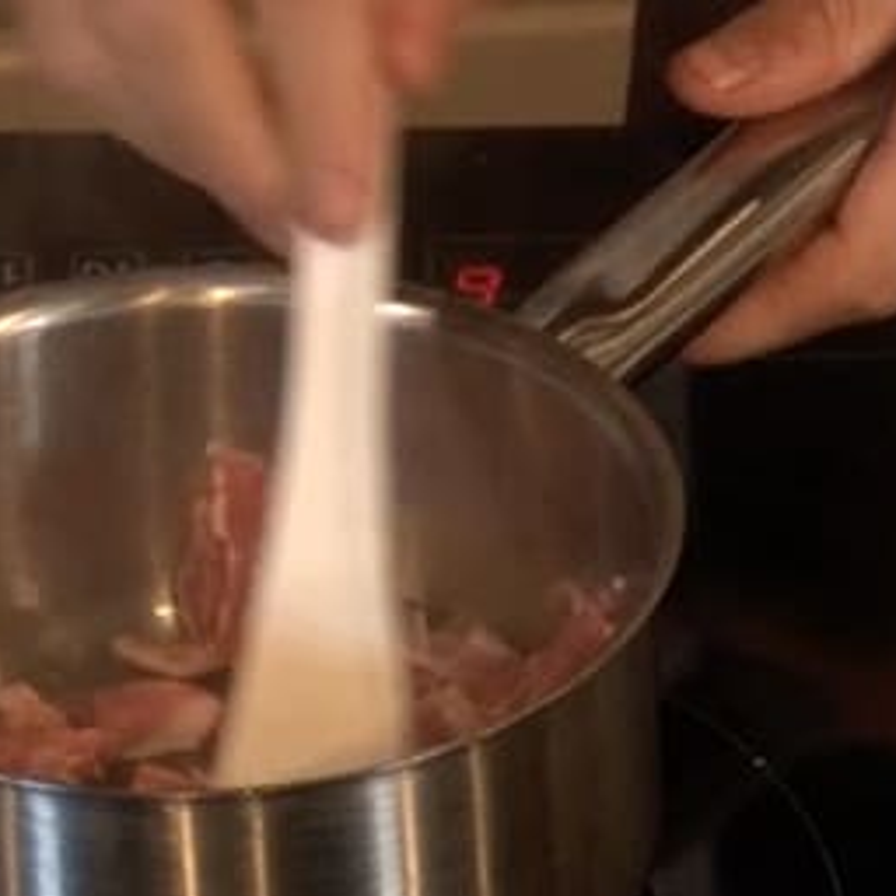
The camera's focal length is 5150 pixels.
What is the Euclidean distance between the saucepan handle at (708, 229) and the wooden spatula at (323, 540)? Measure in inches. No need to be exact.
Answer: 4 inches
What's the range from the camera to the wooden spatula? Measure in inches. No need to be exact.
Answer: 40 inches
